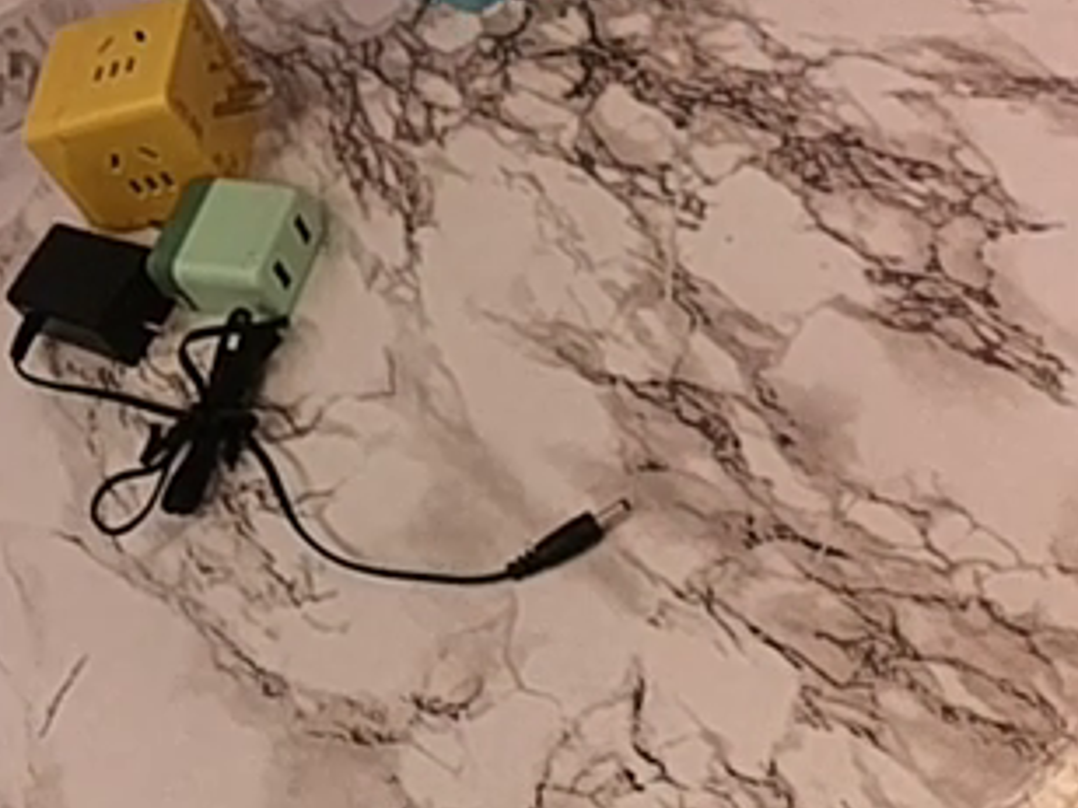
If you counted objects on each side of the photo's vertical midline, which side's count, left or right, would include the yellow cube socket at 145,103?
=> left
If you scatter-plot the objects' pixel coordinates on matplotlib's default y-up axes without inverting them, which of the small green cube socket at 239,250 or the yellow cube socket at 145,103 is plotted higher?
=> the small green cube socket
